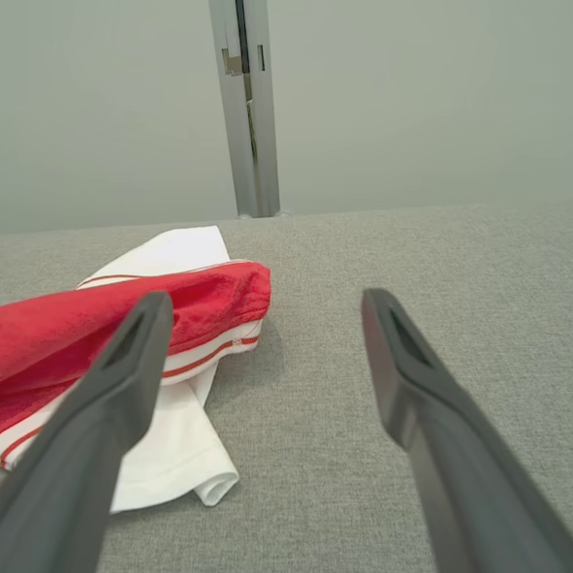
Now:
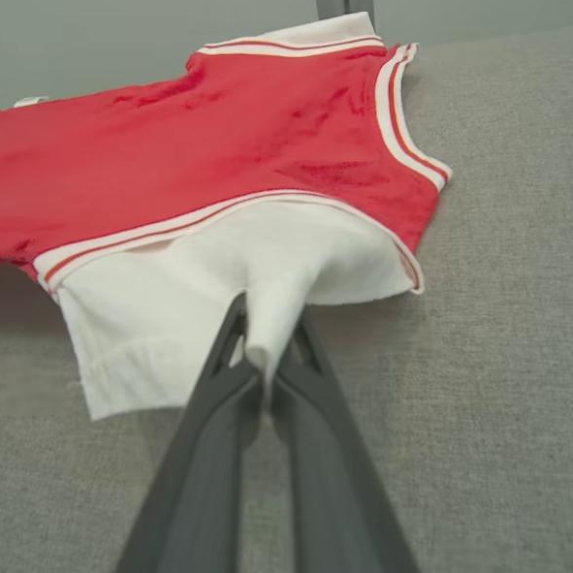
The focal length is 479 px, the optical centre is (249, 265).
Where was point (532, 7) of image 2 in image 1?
[398, 181]
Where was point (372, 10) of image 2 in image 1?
[276, 174]
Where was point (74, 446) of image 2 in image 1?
hidden
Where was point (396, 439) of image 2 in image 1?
[316, 537]
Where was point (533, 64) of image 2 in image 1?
[399, 237]
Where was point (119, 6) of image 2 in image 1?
[54, 150]
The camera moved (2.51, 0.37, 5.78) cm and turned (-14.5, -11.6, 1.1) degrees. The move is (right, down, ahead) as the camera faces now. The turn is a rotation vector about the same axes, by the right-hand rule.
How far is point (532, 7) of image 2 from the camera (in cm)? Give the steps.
Same point in image 1: (398, 181)
Lens distortion: too large to triangulate
Depth ≈ 59.7 cm
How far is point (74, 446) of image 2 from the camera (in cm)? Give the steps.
Same point in image 1: hidden, so can't triangulate
Depth ≈ 19.5 cm
